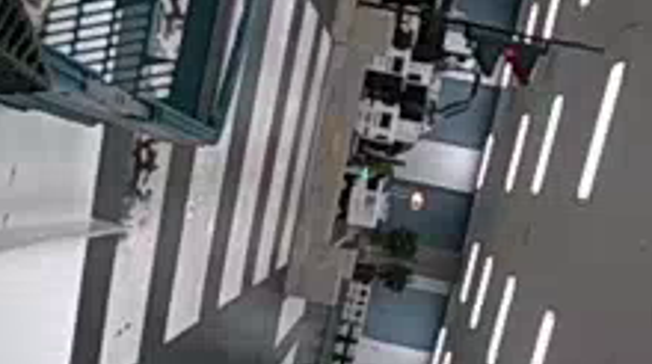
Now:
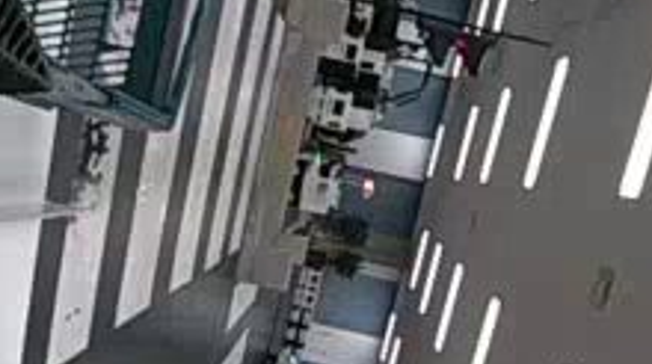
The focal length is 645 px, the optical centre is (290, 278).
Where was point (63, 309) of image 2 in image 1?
[114, 324]
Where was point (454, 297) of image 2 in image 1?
[507, 311]
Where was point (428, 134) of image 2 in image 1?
[477, 145]
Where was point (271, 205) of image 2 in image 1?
[318, 219]
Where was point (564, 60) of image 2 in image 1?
[620, 66]
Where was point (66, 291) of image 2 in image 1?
[116, 307]
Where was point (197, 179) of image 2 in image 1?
[244, 193]
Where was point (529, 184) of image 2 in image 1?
[583, 195]
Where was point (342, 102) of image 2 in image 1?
[389, 114]
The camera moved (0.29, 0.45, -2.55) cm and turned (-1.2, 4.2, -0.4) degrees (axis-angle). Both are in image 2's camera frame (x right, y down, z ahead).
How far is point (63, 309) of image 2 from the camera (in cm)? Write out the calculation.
Same point in image 1: (114, 324)
Lens distortion: small
Corrected for the turn = (114, 324) rotated by (1.2, -4.2, 0.4) degrees = (62, 310)
Shift in x = 62 − 63 = -1 px, too small to triangulate
Depth by eye ≈ 263.1 cm
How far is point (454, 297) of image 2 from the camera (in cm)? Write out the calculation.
Same point in image 1: (507, 311)
Lens distortion: small
Corrected for the turn = (507, 311) rotated by (1.2, -4.2, 0.4) degrees = (455, 298)
Shift in x = 455 − 454 = 1 px, too small to triangulate
Depth by eye ≈ 867.7 cm
